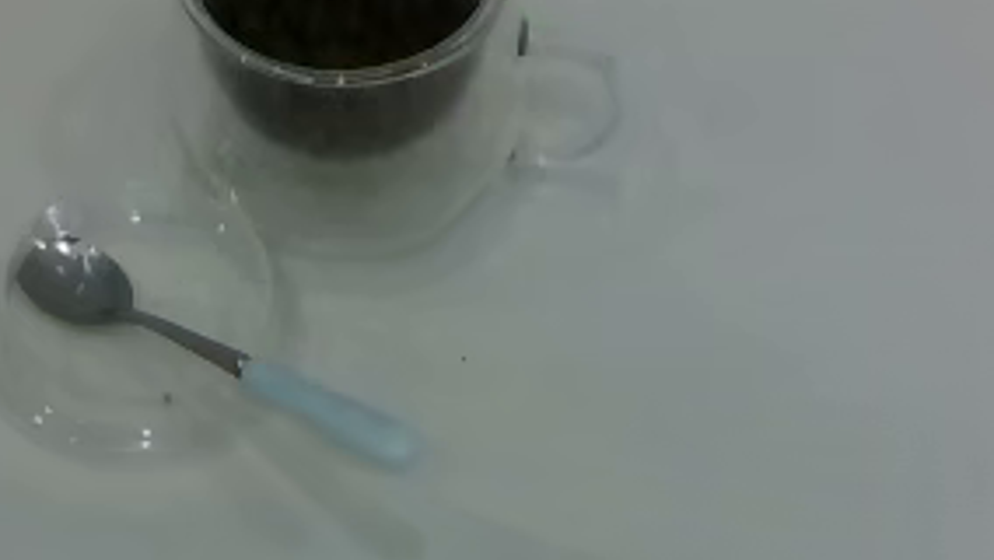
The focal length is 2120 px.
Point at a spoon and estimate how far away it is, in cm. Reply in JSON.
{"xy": [64, 271], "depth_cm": 59.0}
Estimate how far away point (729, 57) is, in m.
0.644
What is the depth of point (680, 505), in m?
0.558
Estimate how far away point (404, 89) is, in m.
0.544
